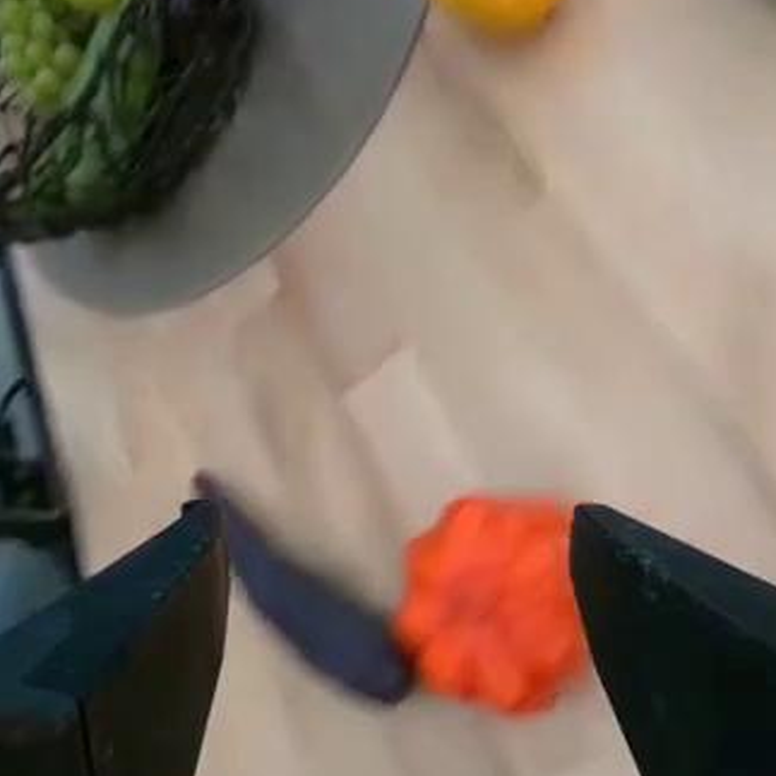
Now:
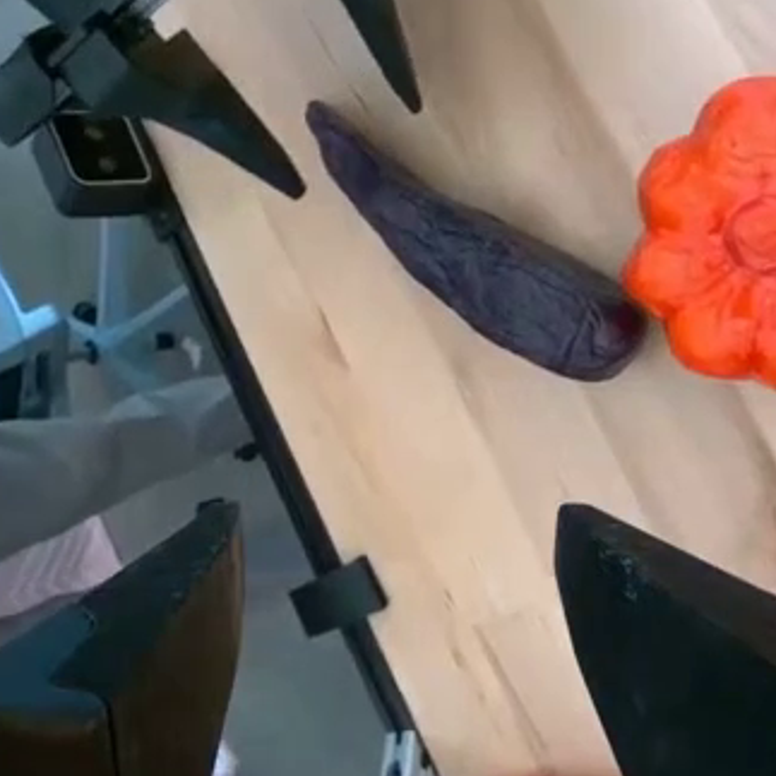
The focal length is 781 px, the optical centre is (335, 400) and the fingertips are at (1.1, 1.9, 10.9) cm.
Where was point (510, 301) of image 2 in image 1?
[329, 634]
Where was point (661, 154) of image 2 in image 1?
[417, 541]
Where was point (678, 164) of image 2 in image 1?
[426, 548]
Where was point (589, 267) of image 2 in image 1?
[387, 617]
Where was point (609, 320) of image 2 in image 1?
[391, 658]
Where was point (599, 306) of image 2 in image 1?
[385, 646]
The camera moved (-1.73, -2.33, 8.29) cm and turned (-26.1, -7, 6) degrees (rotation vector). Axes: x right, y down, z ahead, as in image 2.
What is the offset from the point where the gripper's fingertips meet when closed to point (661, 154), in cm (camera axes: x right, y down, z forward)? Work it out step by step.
Same point in image 1: (417, 541)
Lens distortion: small
Without the rotation = (417, 541) rotated by (26.1, 7, -6) degrees = (516, 162)
Shift in x = 516 - 661 = -145 px
Pixels from centre = 516 - 335 = 181 px
Depth = (focal length * move right - pixels from centre * move ahead) / shift = (781 * (-1.73) - 181 * 8.29) / (-145) = (-1351.13 - 1500.49) / (-145) = -2851.62 / (-145) = 19.7 cm
Right of the camera = (x - centre x) * depth / focal length = (661 - 335) * 19.7 / 781 = 8.2 cm
Down from the camera = (y - centre y) * depth / focal length = (154 - 400) * 19.7 / 781 = -6.2 cm
From the fingertips = (right, down, depth) - fingertips = (8.2, -6.2, 19.7) - (1.1, 1.9, 10.9) = (7.1, -8.1, 8.8) cm
Between the fingers? no
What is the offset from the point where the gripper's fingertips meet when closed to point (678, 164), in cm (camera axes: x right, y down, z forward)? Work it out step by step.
Same point in image 1: (426, 548)
Lens distortion: small
Without the rotation = (426, 548) rotated by (26.1, 7, -6) degrees = (526, 168)
Shift in x = 526 - 678 = -152 px
Pixels from centre = 526 - 335 = 191 px
Depth = (focal length * move right - pixels from centre * move ahead) / shift = (781 * (-1.73) - 191 * 8.29) / (-152) = (-1351.13 - 1583.39) / (-152) = -2934.52 / (-152) = 19.3 cm
Right of the camera = (x - centre x) * depth / focal length = (678 - 335) * 19.3 / 781 = 8.5 cm
Down from the camera = (y - centre y) * depth / focal length = (164 - 400) * 19.3 / 781 = -5.8 cm
From the fingertips = (right, down, depth) - fingertips = (8.5, -5.8, 19.3) - (1.1, 1.9, 10.9) = (7.4, -7.7, 8.4) cm
Between the fingers? no
